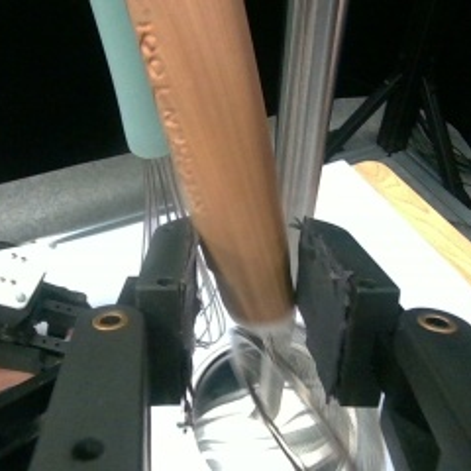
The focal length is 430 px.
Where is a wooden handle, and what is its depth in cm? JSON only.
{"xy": [193, 32], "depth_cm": 7.8}
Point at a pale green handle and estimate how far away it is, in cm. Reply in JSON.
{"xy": [134, 97], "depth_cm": 14.3}
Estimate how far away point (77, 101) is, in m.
1.23
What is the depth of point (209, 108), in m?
0.08
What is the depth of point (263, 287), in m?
0.10
